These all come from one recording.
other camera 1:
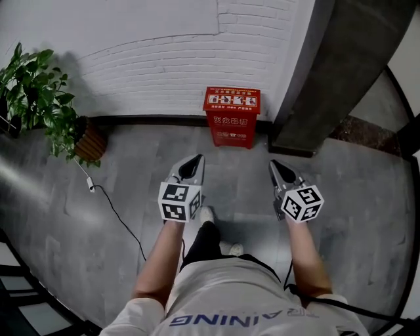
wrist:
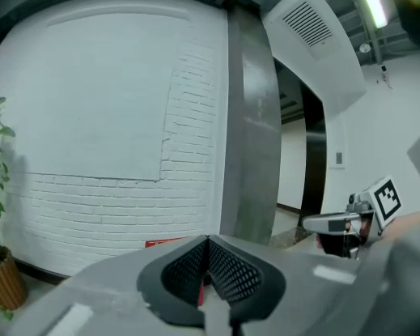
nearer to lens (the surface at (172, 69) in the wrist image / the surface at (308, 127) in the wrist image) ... The surface at (172, 69) in the wrist image
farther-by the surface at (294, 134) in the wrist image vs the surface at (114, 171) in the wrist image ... 209 cm
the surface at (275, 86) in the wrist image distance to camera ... 85 cm
